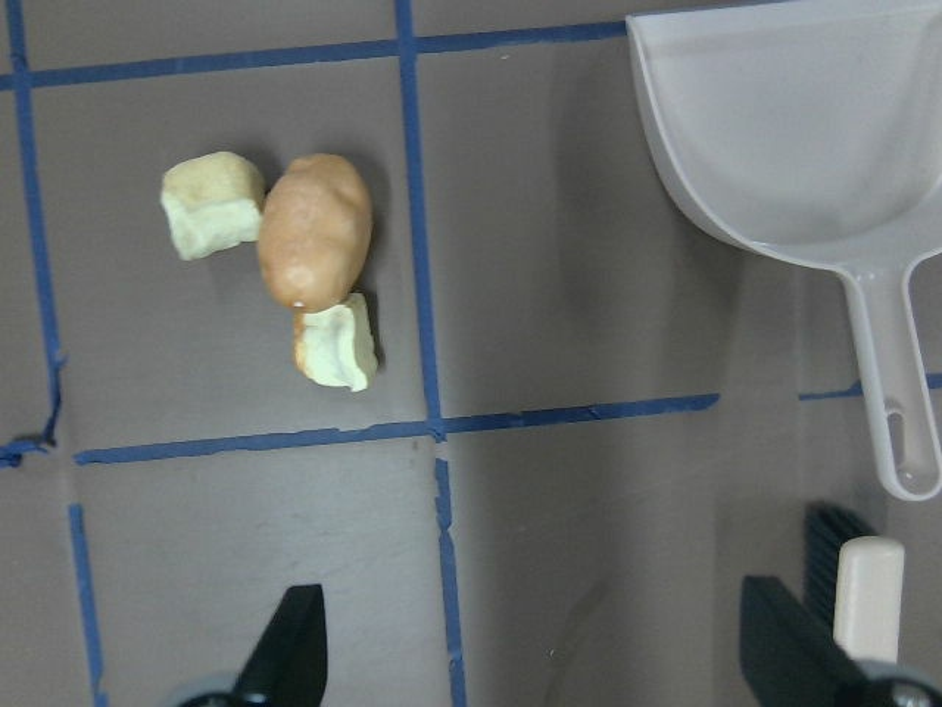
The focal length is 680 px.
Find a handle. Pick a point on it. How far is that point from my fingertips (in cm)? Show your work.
Where the fingertips would meet: at (528, 601), depth ≈ 16.0 cm
Handle: at (904, 435), depth ≈ 36.7 cm
Ahead = object depth - fingertip depth = 36.7 - 16.0 = 20.7 cm
Right of the fingertips ≈ 21.9 cm
Down from the fingertips ≈ -1.5 cm
Distance = √(ahead² + right² + down²) = √(20.7² + 21.9² + (-1.5)²) = 30.2 cm
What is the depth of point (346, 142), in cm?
42.8
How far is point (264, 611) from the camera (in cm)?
45.5
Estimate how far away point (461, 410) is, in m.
0.445
